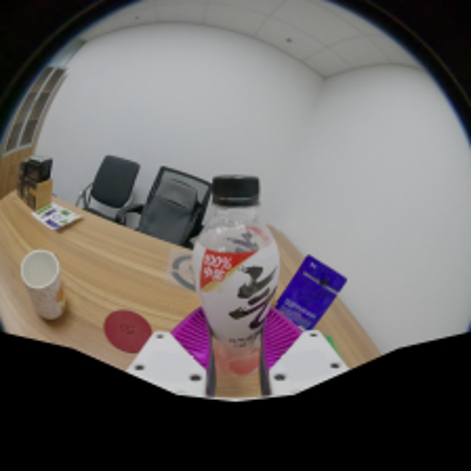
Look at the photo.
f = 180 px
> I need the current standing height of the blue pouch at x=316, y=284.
179 millimeters
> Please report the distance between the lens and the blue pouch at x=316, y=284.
386 millimeters
